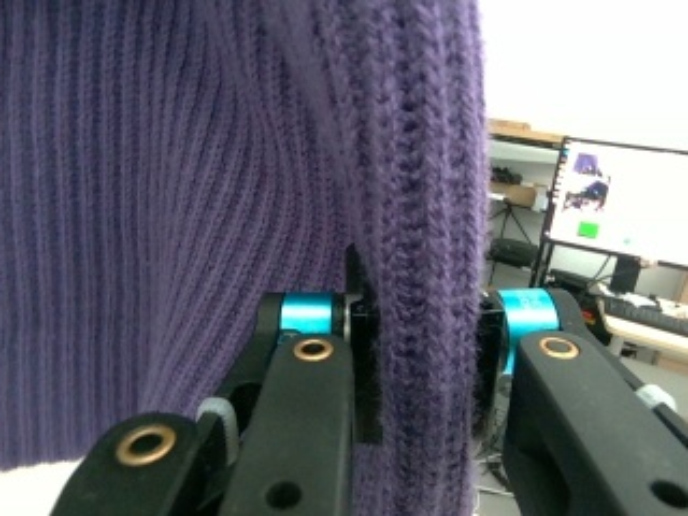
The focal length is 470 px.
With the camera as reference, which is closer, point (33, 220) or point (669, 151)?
point (33, 220)

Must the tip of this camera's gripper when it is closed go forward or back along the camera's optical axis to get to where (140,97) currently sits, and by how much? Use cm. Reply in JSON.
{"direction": "forward", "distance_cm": 2.6}

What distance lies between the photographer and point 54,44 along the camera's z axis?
5.17 inches

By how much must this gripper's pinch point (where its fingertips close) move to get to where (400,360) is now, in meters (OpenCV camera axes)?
(-0.002, 0.009, -0.032)

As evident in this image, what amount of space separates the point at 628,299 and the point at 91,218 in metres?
1.704

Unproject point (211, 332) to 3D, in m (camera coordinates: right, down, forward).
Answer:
(-0.037, 0.021, 0.131)

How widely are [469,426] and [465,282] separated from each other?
0.028 meters

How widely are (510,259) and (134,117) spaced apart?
3.003 metres

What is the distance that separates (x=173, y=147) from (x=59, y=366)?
97mm

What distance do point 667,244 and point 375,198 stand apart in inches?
68.14

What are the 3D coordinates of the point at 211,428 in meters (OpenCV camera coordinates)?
(-0.017, 0.022, 0.061)

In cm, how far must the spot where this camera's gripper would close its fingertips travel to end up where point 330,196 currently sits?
2.8

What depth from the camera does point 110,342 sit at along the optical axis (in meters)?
0.172

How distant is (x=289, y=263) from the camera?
12.7 cm

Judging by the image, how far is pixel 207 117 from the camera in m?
0.129

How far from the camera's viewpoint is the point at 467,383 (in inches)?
3.16

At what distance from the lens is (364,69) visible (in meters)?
0.072

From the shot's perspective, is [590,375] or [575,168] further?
[575,168]

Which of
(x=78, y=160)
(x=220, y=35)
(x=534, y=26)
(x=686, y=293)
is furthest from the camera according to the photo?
(x=534, y=26)

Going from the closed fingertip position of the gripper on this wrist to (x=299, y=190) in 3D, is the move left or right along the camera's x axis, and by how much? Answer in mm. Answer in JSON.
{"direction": "left", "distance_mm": 23}

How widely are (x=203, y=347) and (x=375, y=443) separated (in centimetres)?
6.4

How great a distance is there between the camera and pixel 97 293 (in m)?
0.168

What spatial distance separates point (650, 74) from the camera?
261.4 centimetres

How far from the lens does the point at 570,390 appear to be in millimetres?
62

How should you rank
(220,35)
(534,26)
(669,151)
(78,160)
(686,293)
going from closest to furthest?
1. (220,35)
2. (78,160)
3. (669,151)
4. (686,293)
5. (534,26)

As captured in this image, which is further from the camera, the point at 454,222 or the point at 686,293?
the point at 686,293

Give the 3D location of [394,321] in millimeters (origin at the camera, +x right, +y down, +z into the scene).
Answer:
(9, 11, 79)
